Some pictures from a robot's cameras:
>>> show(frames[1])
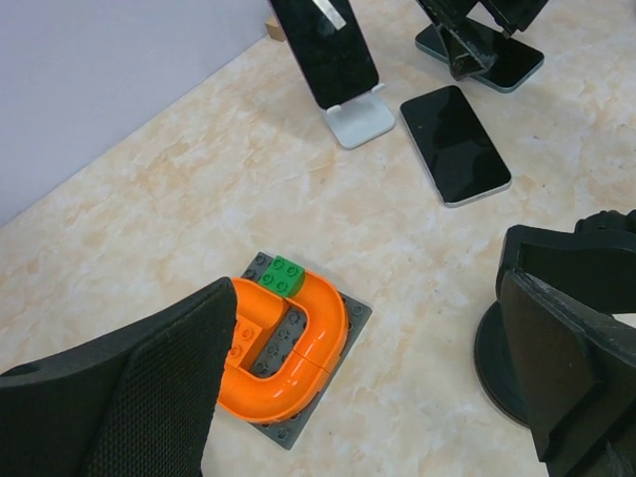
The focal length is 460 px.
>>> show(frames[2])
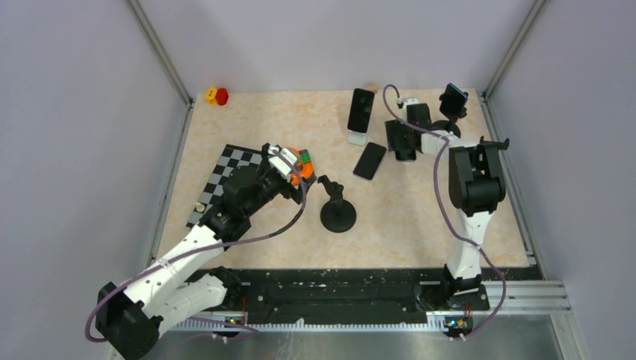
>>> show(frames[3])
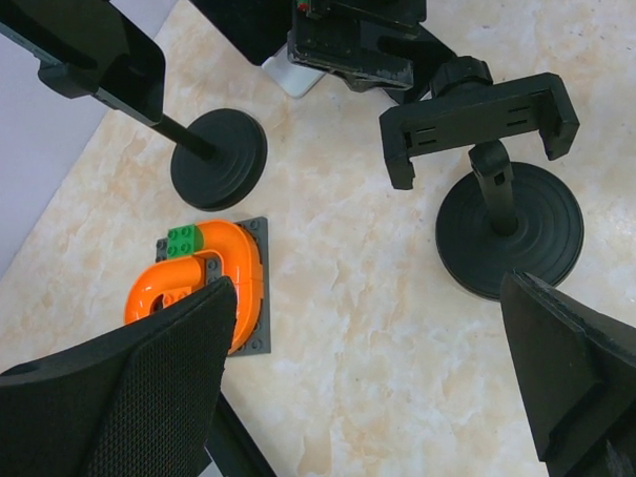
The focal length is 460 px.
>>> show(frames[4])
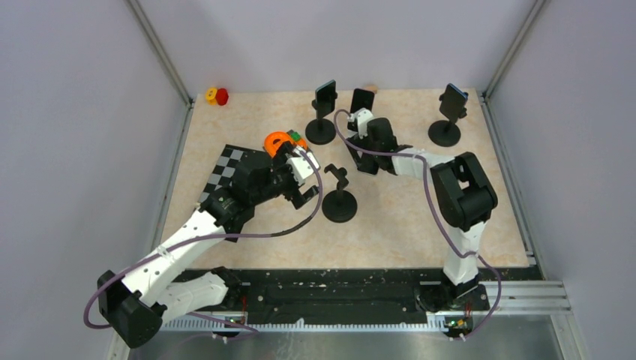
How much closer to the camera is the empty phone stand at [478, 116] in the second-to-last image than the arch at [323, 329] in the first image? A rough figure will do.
19cm.

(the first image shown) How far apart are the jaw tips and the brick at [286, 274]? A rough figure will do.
Approximately 26cm.

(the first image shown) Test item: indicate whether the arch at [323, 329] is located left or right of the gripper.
Left.

